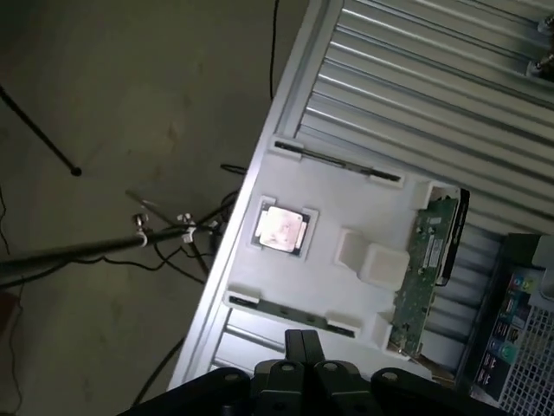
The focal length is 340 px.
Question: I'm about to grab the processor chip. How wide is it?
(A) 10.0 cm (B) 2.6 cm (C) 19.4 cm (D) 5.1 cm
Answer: (D) 5.1 cm

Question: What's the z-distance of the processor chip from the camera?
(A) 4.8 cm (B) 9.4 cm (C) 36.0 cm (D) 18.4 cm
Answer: (C) 36.0 cm

